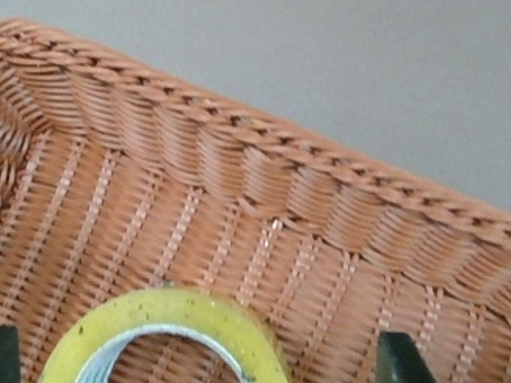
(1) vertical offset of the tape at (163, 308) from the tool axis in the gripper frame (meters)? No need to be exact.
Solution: 0.02 meters down.
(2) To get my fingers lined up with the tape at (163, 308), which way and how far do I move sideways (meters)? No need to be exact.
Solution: 0.02 meters to the left.
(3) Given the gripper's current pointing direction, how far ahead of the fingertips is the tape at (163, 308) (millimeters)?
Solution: Around 97 millimeters.
